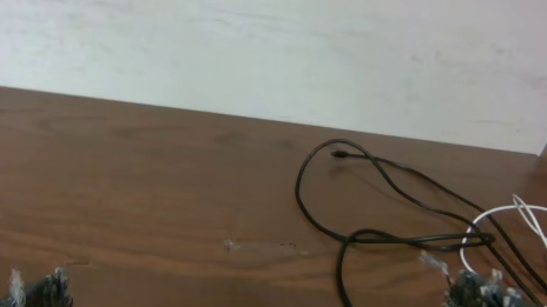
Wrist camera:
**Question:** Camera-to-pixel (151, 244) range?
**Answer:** Estimated at 33.9cm.

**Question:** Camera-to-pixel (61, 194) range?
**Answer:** I'd estimate 37.5cm.

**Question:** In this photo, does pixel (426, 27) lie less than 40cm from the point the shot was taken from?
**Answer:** No

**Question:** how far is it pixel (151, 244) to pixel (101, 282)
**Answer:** Roughly 5.8cm in a straight line.

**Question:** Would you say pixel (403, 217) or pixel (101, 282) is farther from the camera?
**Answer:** Pixel (403, 217), it's more distant.

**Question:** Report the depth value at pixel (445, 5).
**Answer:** Approximately 57.0cm.

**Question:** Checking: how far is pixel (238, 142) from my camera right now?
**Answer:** Its depth is about 54.4cm.

